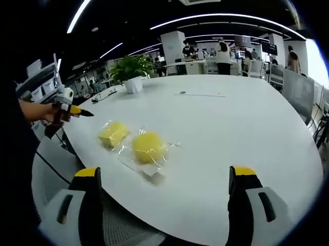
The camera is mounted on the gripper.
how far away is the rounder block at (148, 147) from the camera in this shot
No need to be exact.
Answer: In this image, the depth of the rounder block at (148, 147) is roughly 9 inches.
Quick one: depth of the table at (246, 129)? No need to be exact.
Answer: The table at (246, 129) sits 10 inches from the camera.
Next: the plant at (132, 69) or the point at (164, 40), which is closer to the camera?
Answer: Between the plant at (132, 69) and the point at (164, 40), the one that comes first in depth is the plant at (132, 69).
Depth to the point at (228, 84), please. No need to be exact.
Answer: The distance between the camera and the point at (228, 84) comes out to 24 inches.
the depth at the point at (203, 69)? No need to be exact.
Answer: The depth of the point at (203, 69) is 115 inches.
